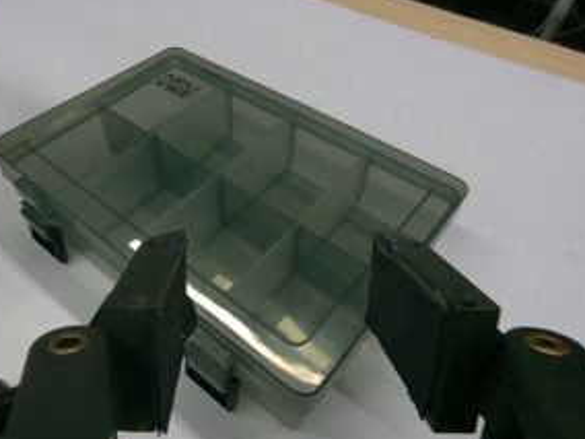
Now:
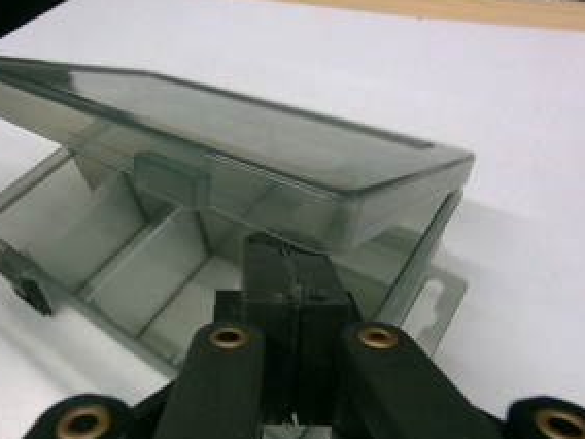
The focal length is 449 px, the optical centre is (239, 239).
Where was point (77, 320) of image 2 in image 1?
[90, 270]
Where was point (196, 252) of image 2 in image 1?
[212, 224]
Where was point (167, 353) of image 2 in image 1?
hidden
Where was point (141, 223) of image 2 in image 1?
[159, 186]
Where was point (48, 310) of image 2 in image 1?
[64, 257]
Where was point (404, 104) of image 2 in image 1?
[410, 117]
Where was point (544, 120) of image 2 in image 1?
[529, 155]
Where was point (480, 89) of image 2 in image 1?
[479, 117]
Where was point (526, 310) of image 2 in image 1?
hidden
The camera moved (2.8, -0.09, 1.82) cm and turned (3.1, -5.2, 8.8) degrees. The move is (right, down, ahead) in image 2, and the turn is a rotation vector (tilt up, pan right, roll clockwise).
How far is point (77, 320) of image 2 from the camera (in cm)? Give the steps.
In image 1: (90, 270)
Lens distortion: small
Corrected for the turn = (90, 270) rotated by (-3.1, 5.2, -8.8) degrees = (141, 312)
Disparity in x = 141 - 77 = 64 px
Pixels from centre = 141 - 239 = -98 px
Depth = (focal length * move right - pixels from centre * move ahead) / disparity = (449 * 2.8 - (-98) * 1.82) / 64 = (1257.2 - (-178.36)) / 64 = 1435.56 / 64 = 22.4 cm
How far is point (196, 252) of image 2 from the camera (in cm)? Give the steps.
In image 1: (212, 224)
Lens distortion: small
Corrected for the turn = (212, 224) rotated by (-3.1, 5.2, -8.8) degrees = (253, 249)
Disparity in x = 253 - 196 = 57 px
Pixels from centre = 253 - 239 = 14 px
Depth = (focal length * move right - pixels from centre * move ahead) / disparity = (449 * 2.8 - 14 * 1.82) / 57 = (1257.2 - 25.48) / 57 = 1231.72 / 57 = 21.6 cm
